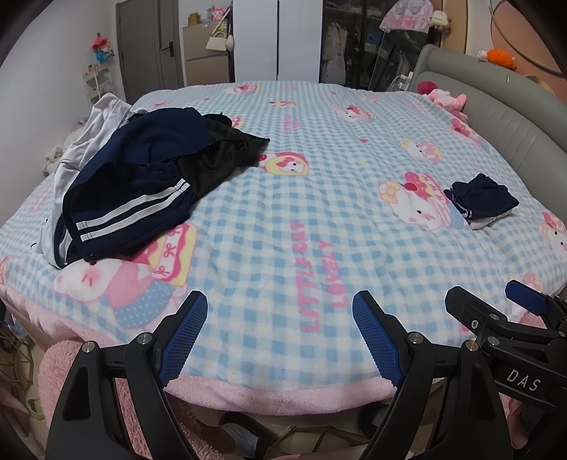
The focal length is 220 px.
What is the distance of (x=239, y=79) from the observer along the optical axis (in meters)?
1.64

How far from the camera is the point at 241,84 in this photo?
3.612 feet

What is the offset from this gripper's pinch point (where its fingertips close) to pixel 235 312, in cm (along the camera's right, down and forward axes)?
(-4.7, 4.9, 9.5)

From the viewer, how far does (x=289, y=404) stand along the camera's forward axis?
18.0 cm

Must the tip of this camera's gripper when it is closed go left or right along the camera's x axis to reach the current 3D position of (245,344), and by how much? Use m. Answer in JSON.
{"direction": "left", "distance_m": 0.034}

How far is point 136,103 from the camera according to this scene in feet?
3.22

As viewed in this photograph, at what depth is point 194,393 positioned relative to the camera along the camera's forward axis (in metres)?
0.18

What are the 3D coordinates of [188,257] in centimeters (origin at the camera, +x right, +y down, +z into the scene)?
(-12.1, 3.0, 27.9)

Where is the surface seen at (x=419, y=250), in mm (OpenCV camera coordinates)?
(218, 23, 289)

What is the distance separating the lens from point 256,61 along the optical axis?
4.940 feet

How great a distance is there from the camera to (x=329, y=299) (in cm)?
25.1

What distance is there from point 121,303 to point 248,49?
6.931 ft

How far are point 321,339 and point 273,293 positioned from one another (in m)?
0.08

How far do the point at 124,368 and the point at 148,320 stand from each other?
0.572 ft

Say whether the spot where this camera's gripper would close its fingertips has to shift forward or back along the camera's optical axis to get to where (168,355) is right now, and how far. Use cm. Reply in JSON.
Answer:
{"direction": "back", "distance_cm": 6.7}

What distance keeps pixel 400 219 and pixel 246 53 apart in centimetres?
199.3

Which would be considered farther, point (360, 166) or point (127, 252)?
point (360, 166)

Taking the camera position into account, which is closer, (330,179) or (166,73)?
(330,179)

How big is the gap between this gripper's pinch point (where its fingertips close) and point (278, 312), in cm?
11.0

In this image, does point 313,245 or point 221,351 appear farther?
point 313,245

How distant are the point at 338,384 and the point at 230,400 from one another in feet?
0.38

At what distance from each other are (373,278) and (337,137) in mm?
482

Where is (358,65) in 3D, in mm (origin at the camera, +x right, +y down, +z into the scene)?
(767, -1631, 1536)

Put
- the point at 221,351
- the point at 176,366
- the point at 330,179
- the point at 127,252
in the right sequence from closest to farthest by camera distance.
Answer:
the point at 176,366 → the point at 221,351 → the point at 127,252 → the point at 330,179

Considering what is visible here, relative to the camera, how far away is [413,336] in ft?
0.22

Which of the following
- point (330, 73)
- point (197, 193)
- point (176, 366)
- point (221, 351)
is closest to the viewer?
point (176, 366)

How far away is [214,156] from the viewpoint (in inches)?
17.16
